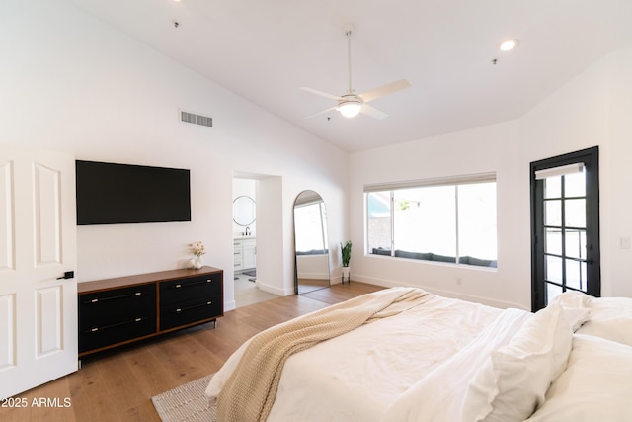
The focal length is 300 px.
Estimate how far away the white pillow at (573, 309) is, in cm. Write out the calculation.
Edge pixels: (562, 292), (588, 321)
Actual size ≈ 24.8 cm
Apparent size = √((588 − 562)² + (321 − 292)²) = 39 px
Distance from the camera = focal length × actual size ÷ apparent size = 300 × 24.8 ÷ 39 = 190.8 cm
